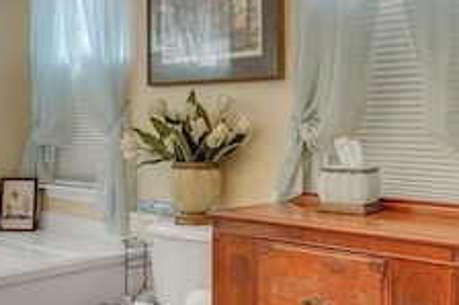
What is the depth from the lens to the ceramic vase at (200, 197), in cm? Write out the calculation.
Edges: (196, 163), (196, 224)
True size across the line of sight ≈ 26.0 cm
Size in the image = 224 − 163 = 61 px
Focal length ≈ 580 px
Depth = focal length × true size ÷ size in the image = 580 × 26.0 ÷ 61 = 247.2 cm
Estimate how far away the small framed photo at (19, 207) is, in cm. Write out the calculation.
Edges: (19, 177), (19, 231)
True size across the line of sight ≈ 31.9 cm
Size in the image = 231 − 177 = 54 px
Depth = focal length × true size ÷ size in the image = 580 × 31.9 ÷ 54 = 342.6 cm
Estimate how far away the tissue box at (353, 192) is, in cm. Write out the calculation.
Edges: (317, 189), (381, 189)
True size across the line of sight ≈ 21.1 cm
Size in the image = 381 − 317 = 64 px
Depth = focal length × true size ÷ size in the image = 580 × 21.1 ÷ 64 = 191.2 cm
